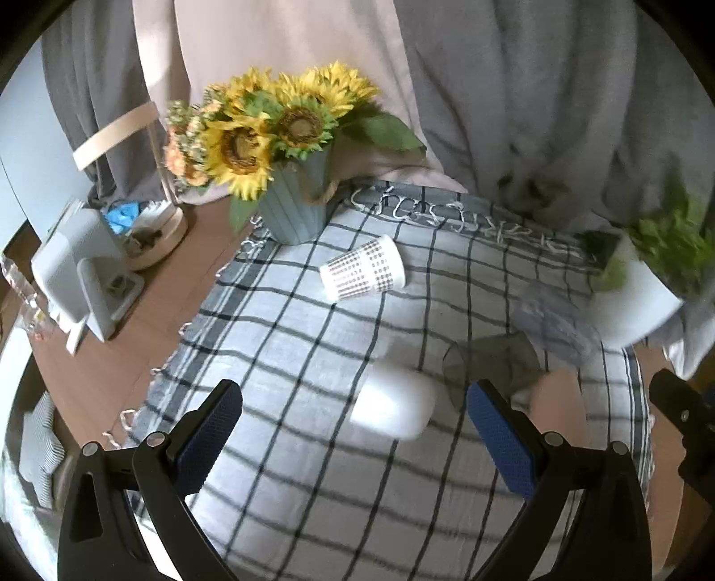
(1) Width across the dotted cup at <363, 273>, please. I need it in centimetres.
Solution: approx. 5.7 centimetres
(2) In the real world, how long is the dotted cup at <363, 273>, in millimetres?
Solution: approx. 97 millimetres
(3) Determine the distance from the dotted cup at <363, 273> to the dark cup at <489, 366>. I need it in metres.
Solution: approx. 0.181 metres
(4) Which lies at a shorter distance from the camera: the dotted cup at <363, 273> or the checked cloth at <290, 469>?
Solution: the checked cloth
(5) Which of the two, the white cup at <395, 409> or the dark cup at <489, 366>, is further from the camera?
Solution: the dark cup
